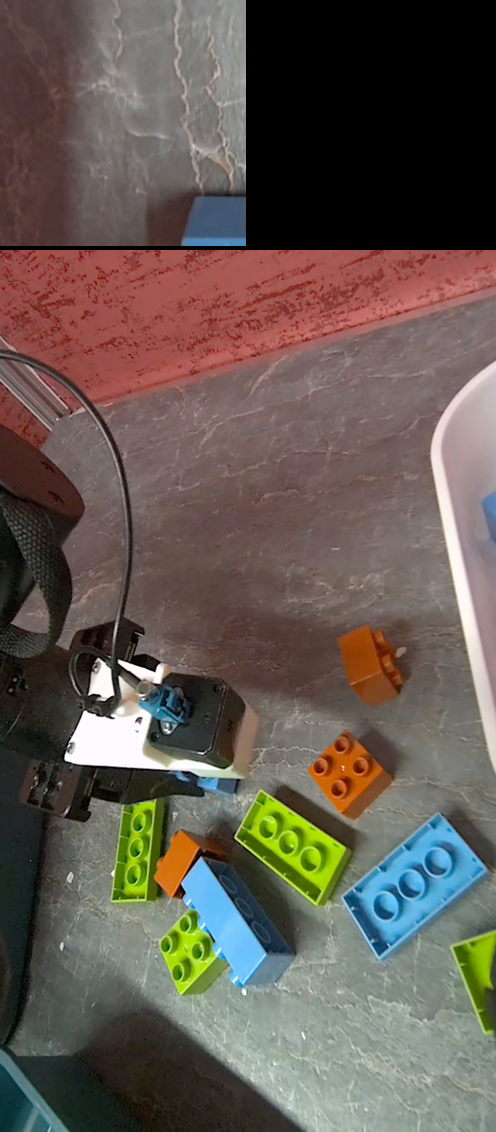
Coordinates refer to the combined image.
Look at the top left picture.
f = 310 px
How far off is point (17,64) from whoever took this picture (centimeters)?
10.8
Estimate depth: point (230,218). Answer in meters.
0.080
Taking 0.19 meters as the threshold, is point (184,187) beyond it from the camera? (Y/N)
N
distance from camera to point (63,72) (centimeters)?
10.3
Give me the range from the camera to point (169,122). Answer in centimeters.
9.4
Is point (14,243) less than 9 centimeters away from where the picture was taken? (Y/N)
N
